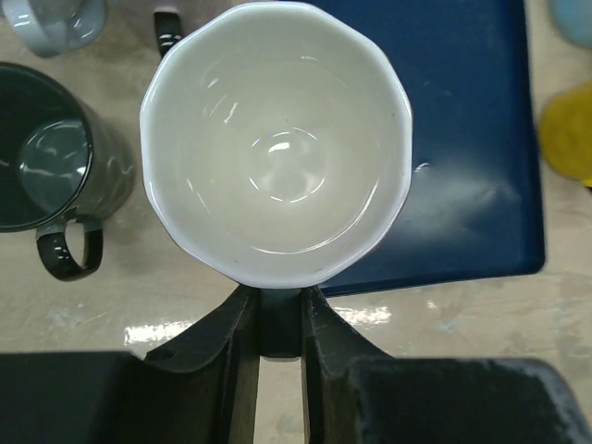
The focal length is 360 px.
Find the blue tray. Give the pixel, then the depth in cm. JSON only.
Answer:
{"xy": [481, 185], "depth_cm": 31.8}

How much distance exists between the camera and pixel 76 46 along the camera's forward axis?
0.264 meters

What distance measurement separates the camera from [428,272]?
1.024 feet

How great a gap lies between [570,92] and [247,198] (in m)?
0.323

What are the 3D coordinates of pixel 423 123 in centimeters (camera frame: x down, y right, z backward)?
(-8.8, 10.5, -31.1)

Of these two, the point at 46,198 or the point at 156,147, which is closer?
the point at 156,147

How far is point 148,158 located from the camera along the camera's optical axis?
0.107 m

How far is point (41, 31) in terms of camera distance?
197 millimetres

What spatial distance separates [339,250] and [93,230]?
21.4 centimetres

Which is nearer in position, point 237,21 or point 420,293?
point 237,21

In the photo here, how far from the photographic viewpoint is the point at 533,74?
1.069ft

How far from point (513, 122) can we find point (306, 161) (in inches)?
11.22

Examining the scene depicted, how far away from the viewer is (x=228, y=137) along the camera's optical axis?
0.117m

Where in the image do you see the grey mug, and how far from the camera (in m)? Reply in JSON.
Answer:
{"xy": [111, 166], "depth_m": 0.226}

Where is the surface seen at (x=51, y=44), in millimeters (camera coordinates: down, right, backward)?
(-104, -144, -205)

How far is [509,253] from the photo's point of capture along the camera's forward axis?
0.321 metres

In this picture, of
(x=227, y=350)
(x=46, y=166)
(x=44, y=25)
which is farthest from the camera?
(x=46, y=166)

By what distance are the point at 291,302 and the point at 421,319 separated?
229mm

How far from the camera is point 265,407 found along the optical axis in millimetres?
295
